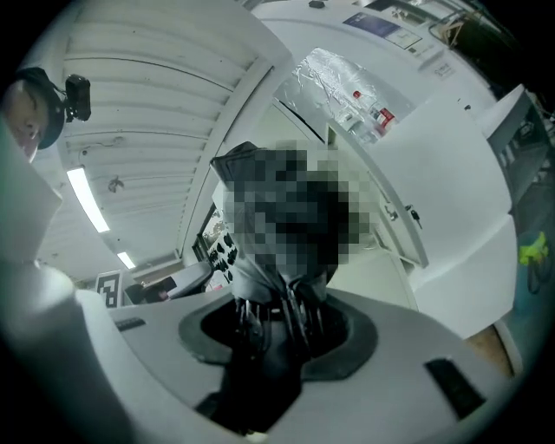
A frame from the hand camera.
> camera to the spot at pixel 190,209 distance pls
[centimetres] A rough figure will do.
Its depth is about 256 centimetres.
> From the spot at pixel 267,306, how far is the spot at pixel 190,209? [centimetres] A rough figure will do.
315 centimetres or so.
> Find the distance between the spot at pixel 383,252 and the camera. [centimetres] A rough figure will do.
It's roughly 45 centimetres from the lens.
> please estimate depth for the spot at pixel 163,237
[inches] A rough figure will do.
It's about 118 inches away.
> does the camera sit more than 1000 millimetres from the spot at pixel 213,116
Yep.
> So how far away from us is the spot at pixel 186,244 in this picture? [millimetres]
Around 3706 millimetres.
